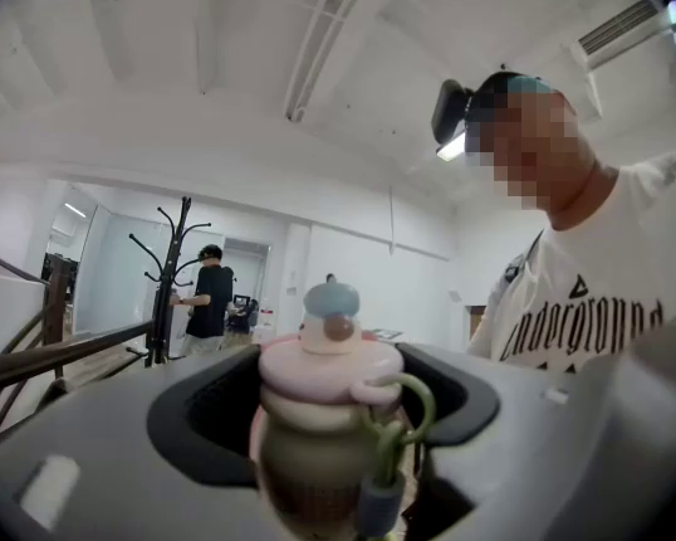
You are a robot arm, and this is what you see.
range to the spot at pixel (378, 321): 2.18 m
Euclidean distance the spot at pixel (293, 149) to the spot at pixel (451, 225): 2.75 m
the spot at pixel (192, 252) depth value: 2.94 m
